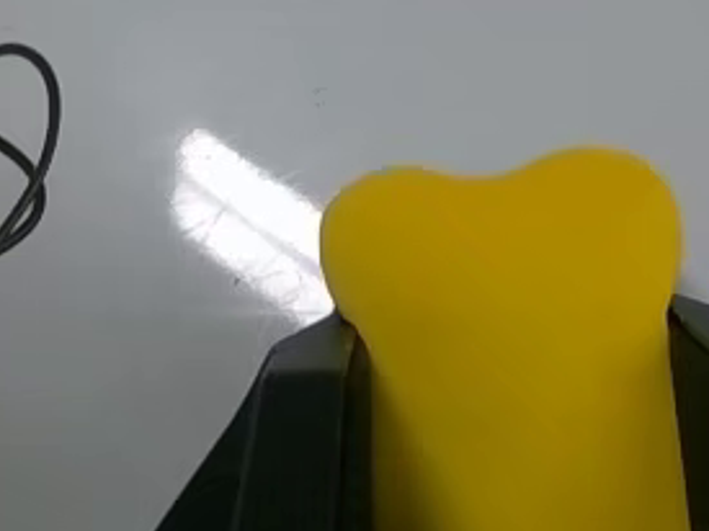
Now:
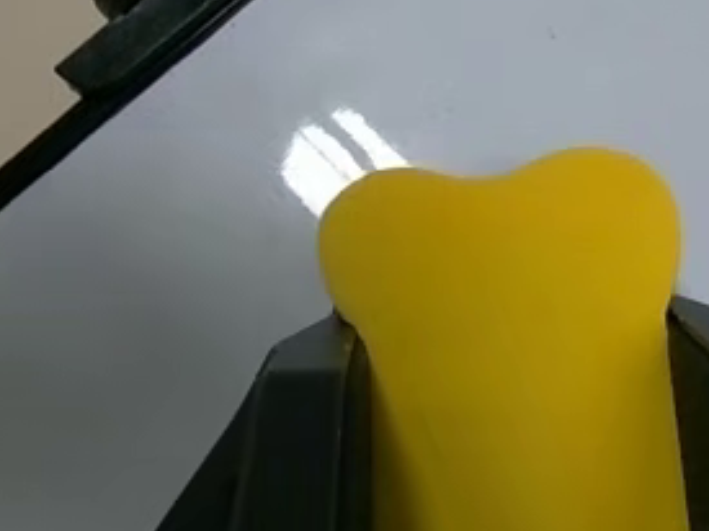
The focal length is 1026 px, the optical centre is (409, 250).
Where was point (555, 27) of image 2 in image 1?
out of view
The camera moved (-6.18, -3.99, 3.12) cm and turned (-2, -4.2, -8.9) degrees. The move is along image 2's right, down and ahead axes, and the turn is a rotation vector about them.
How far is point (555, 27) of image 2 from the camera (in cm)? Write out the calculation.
In image 1: out of view, so can't triangulate
Estimated depth ~ 11.6 cm
